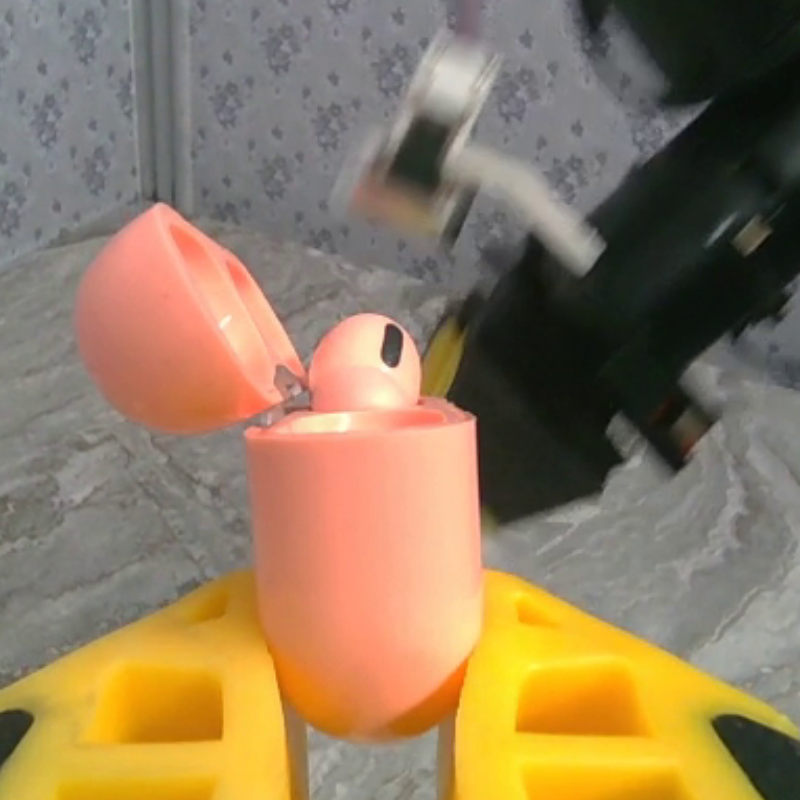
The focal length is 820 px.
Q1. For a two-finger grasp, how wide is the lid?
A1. 0.017 meters

